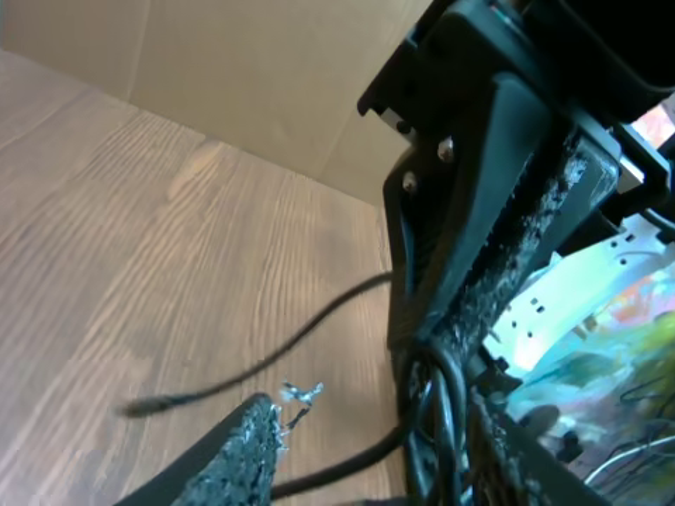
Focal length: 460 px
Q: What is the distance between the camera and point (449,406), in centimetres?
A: It's 11.1 cm away.
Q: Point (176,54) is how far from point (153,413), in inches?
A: About 25.3 in, straight-line.
